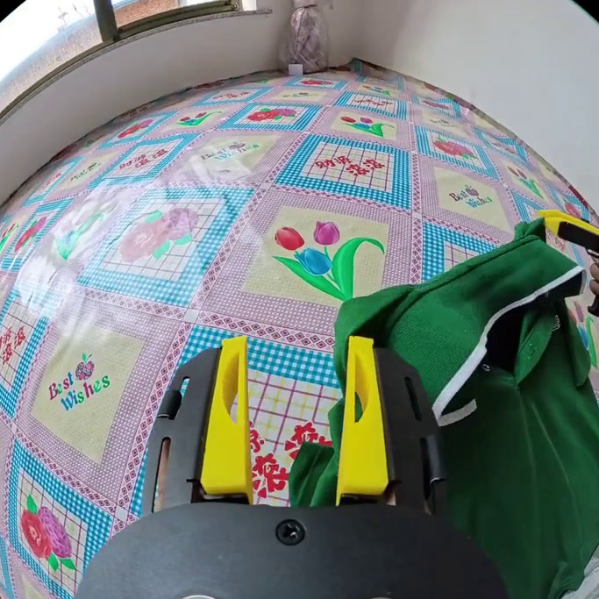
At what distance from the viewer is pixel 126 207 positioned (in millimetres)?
466

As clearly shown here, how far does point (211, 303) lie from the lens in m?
0.334

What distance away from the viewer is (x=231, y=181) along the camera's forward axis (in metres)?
0.480

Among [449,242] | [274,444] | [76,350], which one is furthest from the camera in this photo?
[449,242]

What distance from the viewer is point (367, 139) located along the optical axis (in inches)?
23.96

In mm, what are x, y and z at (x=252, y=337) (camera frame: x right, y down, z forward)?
(-61, 47, 309)

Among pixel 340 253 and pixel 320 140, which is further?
pixel 320 140

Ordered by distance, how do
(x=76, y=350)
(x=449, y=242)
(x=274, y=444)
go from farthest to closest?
(x=449, y=242)
(x=76, y=350)
(x=274, y=444)

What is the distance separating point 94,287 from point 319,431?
0.447 m

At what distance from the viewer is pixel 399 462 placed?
59 mm

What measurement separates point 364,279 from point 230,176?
36.2cm

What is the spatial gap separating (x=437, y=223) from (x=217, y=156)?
519 millimetres

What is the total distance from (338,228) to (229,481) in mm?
401

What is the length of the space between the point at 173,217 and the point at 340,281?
0.338 metres

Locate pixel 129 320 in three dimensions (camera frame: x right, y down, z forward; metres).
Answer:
(-0.259, 0.023, 0.323)

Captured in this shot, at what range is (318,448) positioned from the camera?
0.234m

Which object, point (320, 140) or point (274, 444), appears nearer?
point (274, 444)

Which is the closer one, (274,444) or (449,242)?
(274,444)

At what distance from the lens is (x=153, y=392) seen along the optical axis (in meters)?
0.271

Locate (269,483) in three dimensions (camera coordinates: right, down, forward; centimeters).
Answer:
(-3.4, 20.1, 22.1)

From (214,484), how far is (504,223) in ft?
2.279

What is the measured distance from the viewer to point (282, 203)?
0.441 metres

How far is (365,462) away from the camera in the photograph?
0.199 feet
